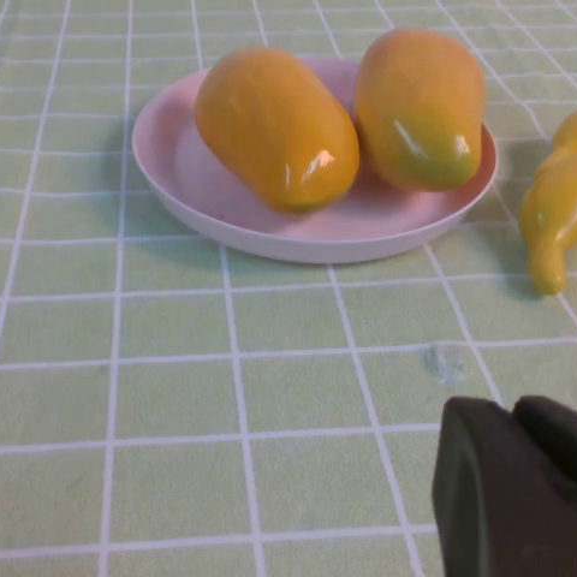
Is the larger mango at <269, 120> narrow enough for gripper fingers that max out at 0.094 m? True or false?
True.

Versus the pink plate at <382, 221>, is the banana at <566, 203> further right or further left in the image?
Right.

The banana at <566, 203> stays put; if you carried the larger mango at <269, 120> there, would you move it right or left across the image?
Right.

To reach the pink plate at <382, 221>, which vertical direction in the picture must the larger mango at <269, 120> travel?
Down.

